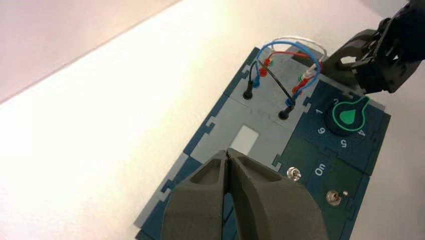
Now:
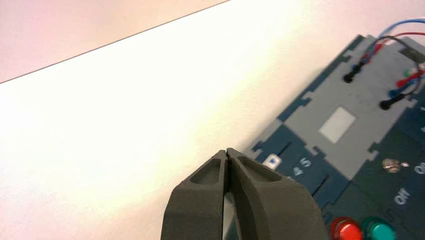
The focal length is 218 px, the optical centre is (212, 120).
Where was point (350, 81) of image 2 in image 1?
[249, 97]
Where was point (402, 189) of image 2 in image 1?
hidden
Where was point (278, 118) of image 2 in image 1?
[184, 152]
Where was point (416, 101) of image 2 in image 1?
[310, 105]
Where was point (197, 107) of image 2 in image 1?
[118, 145]
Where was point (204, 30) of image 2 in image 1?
[115, 61]
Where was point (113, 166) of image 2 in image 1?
[36, 231]
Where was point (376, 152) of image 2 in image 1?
[279, 164]
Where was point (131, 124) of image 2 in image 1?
[50, 180]
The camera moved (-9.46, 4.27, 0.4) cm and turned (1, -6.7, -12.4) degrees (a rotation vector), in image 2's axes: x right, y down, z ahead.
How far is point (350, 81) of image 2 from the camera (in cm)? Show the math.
In image 1: (249, 97)
Lens distortion: small
Without the rotation = (249, 97) rotated by (-1, 6.7, 12.4) degrees = (279, 112)
Parallax in x = 279 - 350 = -71 px
Pixels from centre = 279 - 212 = 67 px
Depth = (focal length × move right - pixels from centre × move ahead) / parallax = (218 × (-9.46) - 67 × 0.4) / (-71) = (-2062.28 - 26.8) / (-71) = -2089.08 / (-71) = 29.4 cm
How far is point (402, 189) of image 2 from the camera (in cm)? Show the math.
In image 1: hidden, so can't triangulate
Depth by eye ≈ 24.2 cm
